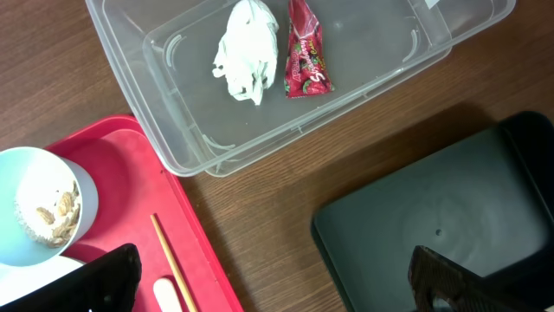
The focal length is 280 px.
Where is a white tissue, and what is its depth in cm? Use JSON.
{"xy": [245, 61], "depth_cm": 29.9}
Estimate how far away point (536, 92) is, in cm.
32.6
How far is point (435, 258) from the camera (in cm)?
8.1
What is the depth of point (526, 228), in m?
0.318
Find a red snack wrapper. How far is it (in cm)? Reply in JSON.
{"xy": [306, 76], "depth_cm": 30.8}
